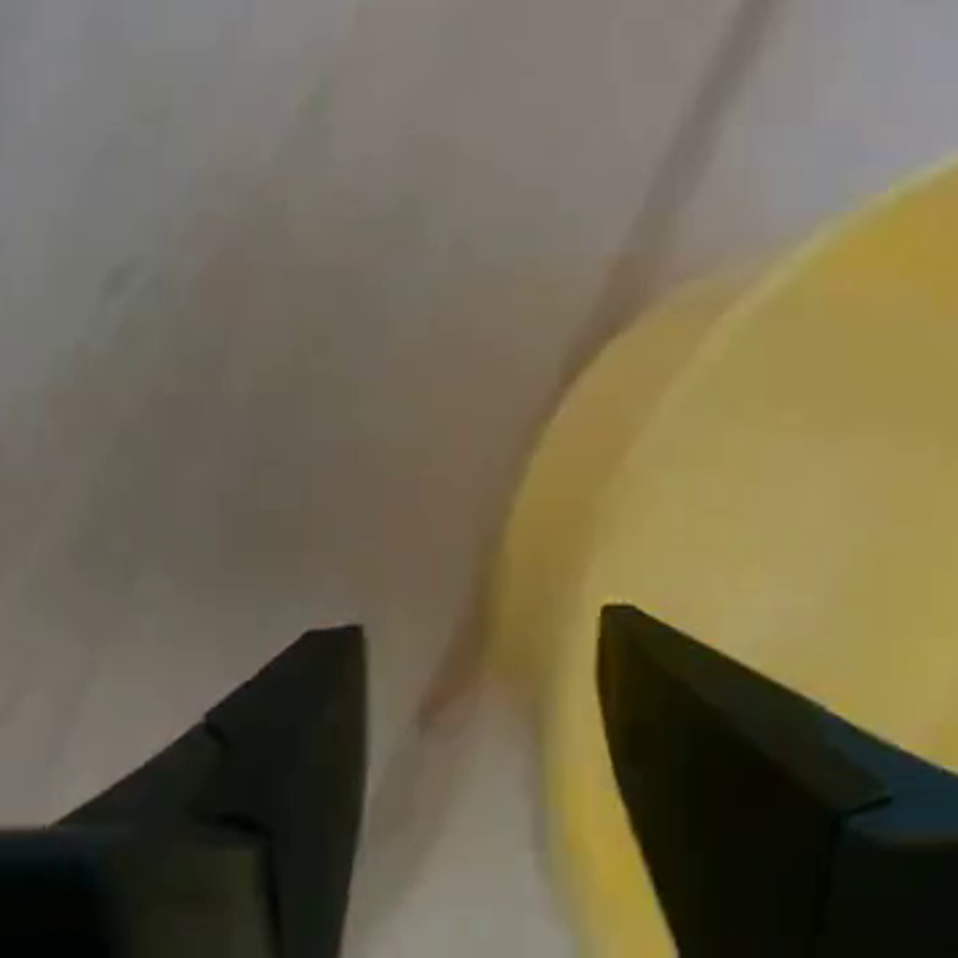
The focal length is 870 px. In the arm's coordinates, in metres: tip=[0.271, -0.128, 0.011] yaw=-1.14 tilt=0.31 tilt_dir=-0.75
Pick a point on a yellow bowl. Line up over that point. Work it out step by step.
Yellow bowl: pixel (887, 462)
Going straight down, the gripper lands at: (430, 590)
Gap right in the image ≈ 0.074 m
Gap up in the image ≈ 0.015 m
Image right, in the arm's axes = (cos(yaw), sin(yaw)) = (cos(-1.14), sin(-1.14)) = (0.418, -0.909)
Image up, in the arm's axes = (-sin(yaw), cos(yaw)) = (0.909, 0.418)
Move = gap right × image right + gap up × image up = 0.074 × (0.418, -0.909) + 0.015 × (0.909, 0.418) = (0.045, -0.061) m
New position = tip + move = (0.271, -0.128) + (0.045, -0.061) = (0.316, -0.189) m
Distance to move = √(0.045² + (-0.061)²) = 0.076 m
Lined up before the move (within 0.02 m)? 0.076 ≥ 0.02, so no
